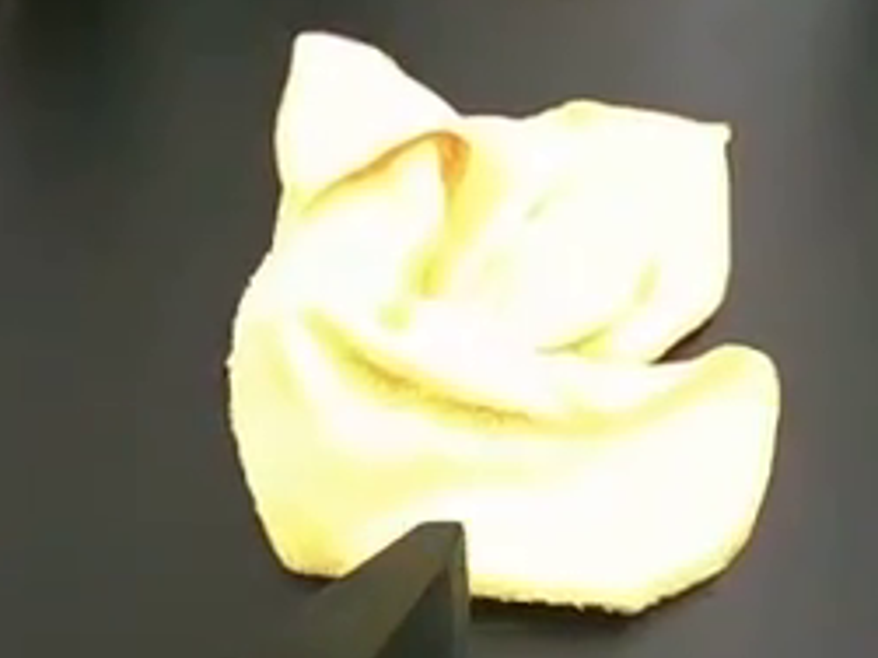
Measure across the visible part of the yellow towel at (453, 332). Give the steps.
Physical span ≈ 15.1 cm
Opposite edges: (245, 289), (779, 401)
Span in the image = √((779 - 245)² + (401 - 289)²) = 546 px
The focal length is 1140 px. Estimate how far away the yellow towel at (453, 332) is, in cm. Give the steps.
Distance from the camera = focal length · physical span / span in the image = 1140 · 15.1 / 546 = 31.5 cm
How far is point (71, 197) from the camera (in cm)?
34.5
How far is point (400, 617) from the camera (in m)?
0.080
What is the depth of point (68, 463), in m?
0.307
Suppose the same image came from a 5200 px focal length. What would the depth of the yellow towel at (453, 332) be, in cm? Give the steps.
Distance from the camera = focal length · physical span / span in the image = 5200 · 15.1 / 546 = 143.8 cm
